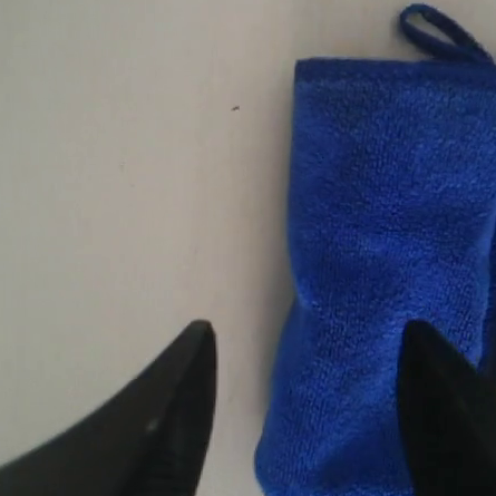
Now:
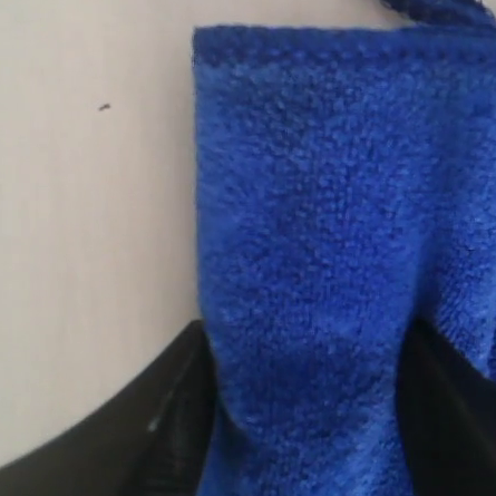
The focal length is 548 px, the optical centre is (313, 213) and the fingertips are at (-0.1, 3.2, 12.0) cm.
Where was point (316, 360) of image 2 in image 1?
[358, 269]
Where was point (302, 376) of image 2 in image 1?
[349, 277]
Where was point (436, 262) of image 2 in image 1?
[444, 210]
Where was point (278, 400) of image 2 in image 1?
[332, 291]
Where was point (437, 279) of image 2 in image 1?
[444, 222]
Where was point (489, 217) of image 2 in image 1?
[480, 181]
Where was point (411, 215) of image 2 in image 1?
[426, 175]
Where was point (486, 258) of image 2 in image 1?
[483, 209]
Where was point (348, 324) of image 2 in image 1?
[380, 246]
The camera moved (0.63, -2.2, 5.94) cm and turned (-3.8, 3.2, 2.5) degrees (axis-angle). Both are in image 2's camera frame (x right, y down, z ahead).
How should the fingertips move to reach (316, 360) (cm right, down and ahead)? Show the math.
Match in image 1: (358, 269)
Lens distortion: small
With the camera's turn undone = (358, 269) rotated by (3.8, -3.2, -2.5) degrees = (329, 231)
Parallax in y = 231 - 360 = -129 px
Pixels from centre = 231 - 213 = 18 px
Depth = (focal length × move down - pixels from centre × move ahead) / parallax = (548 × (-2.2) - 18 × 5.94) / (-129) = (-1205.6 - 106.92) / (-129) = -1312.52 / (-129) = 10.2 cm
Right of the camera = (x - centre x) × depth / focal length = (316 - 313) × 10.2 / 548 = 0.1 cm
Down from the camera = (y - centre y) × depth / focal length = (360 - 213) × 10.2 / 548 = 2.7 cm
From the fingertips = (right, down, depth) - fingertips = (0.1, 2.7, 10.2) - (-0.1, 3.2, 12.0) = (0.2, -0.5, -1.8) cm
Between the fingers? maybe
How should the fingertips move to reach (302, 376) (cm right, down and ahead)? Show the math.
Match in image 1: (349, 277)
Lens distortion: small
With the camera's turn undone = (349, 277) rotated by (3.8, -3.2, -2.5) degrees = (320, 239)
Parallax in y = 239 - 376 = -137 px
Pixels from centre = 239 - 213 = 26 px
Depth = (focal length × move down - pixels from centre × move ahead) / parallax = (548 × (-2.2) - 26 × 5.94) / (-137) = (-1205.6 - 154.44) / (-137) = -1360.04 / (-137) = 9.9 cm
Right of the camera = (x - centre x) × depth / focal length = (302 - 313) × 9.9 / 548 = -0.2 cm
Down from the camera = (y - centre y) × depth / focal length = (376 - 213) × 9.9 / 548 = 2.9 cm
From the fingertips = (right, down, depth) - fingertips = (-0.2, 2.9, 9.9) - (-0.1, 3.2, 12.0) = (-0.1, -0.3, -2.1) cm
Between the fingers? yes
